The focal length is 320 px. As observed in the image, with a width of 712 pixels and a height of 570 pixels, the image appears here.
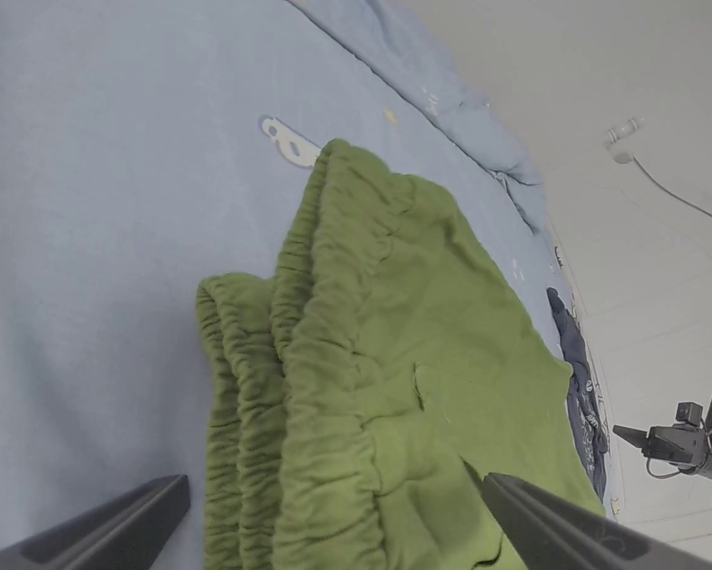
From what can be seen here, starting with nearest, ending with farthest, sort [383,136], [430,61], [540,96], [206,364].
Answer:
[206,364] → [383,136] → [430,61] → [540,96]

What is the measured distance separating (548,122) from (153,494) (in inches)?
67.65

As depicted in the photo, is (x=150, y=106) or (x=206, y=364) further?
(x=150, y=106)

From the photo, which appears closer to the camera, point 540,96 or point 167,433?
point 167,433

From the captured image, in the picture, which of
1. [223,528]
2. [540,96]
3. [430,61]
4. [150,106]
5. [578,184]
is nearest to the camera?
[223,528]

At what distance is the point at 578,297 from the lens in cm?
99.1

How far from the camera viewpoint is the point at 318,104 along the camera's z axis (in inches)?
9.02

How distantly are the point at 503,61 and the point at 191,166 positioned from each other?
1.73m

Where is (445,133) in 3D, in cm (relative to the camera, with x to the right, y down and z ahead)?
(14.8, -25.3, 50.6)

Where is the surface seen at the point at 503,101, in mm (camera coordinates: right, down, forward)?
(761, -954, 1482)

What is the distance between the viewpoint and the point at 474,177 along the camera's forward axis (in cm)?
52.3

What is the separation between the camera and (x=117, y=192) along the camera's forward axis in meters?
0.09

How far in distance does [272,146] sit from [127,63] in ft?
0.28

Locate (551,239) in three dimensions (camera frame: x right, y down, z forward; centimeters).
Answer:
(73.0, -18.6, 110.7)

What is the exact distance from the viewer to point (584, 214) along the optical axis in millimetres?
1058

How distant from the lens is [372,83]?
357 millimetres

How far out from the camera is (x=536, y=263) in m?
0.68

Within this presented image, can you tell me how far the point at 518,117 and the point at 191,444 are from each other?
179.7cm

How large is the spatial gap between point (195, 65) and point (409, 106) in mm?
345

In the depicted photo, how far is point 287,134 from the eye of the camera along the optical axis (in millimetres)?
182

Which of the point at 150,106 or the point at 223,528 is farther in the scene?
the point at 150,106

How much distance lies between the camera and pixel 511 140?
703mm

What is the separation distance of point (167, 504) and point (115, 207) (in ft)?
0.31
